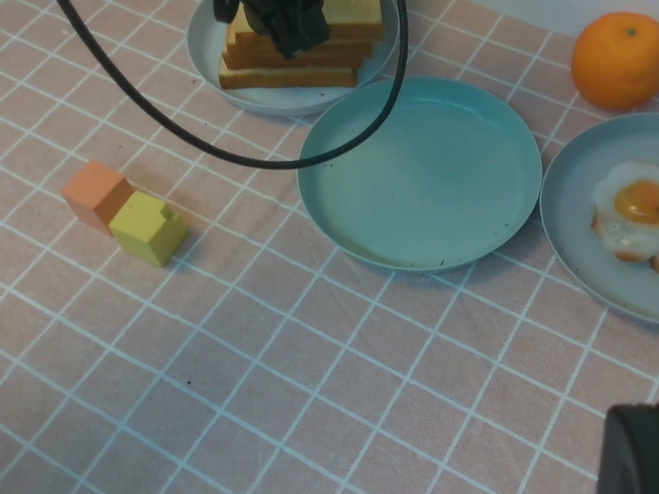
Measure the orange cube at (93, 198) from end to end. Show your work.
True span ≈ 4.7 cm
Edges: (82, 221), (109, 167)
Span in the image = √((109 − 82)² + (221 − 167)²) = 60 px
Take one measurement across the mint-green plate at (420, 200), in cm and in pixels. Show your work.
True span ≈ 17.8 cm
Edges: (348, 252), (513, 111)
Span in the image = √((513 − 348)² + (252 − 111)²) = 217 px
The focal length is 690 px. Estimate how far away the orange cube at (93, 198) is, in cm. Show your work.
Depth = focal length × true span / span in the image = 690 × 4.7 / 60 = 54.0 cm
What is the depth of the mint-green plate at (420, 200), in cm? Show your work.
Depth = focal length × true span / span in the image = 690 × 17.8 / 217 = 56.6 cm
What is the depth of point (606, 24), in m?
0.55
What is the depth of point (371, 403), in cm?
45.8
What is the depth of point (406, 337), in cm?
48.1
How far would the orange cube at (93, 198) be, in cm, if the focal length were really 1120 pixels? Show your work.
Depth = focal length × true span / span in the image = 1120 × 4.7 / 60 = 87.7 cm
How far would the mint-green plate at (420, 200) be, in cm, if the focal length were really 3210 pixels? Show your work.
Depth = focal length × true span / span in the image = 3210 × 17.8 / 217 = 263.3 cm
